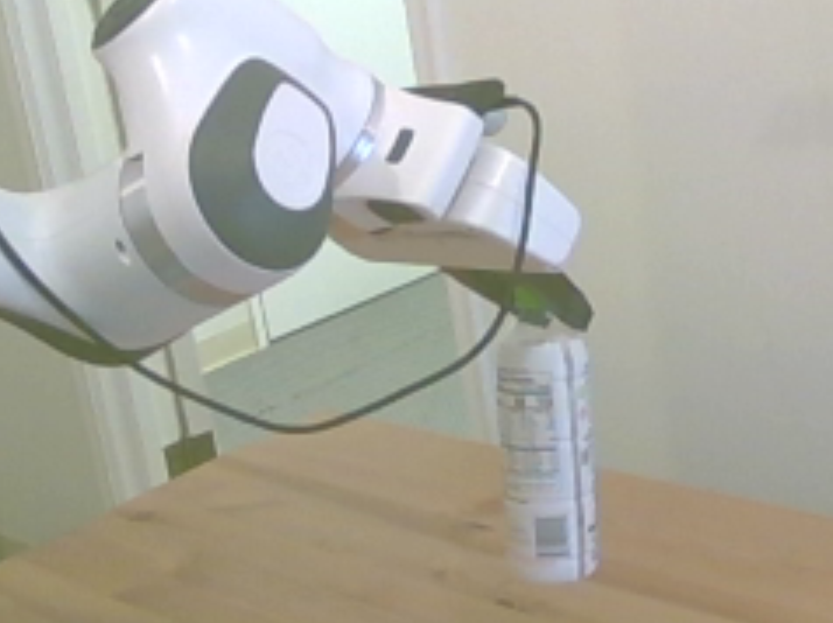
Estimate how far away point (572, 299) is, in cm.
87.6
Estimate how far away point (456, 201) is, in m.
0.738
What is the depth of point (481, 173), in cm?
74.1
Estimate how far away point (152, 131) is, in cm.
65.9
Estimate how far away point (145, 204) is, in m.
0.652
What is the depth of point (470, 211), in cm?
73.5
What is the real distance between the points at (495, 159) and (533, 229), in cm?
4.3
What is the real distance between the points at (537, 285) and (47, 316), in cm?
29.2
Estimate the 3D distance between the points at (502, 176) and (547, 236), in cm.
4.2
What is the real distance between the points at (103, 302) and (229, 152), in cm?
10.9
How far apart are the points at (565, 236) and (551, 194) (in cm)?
2.5
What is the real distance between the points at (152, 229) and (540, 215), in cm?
21.0
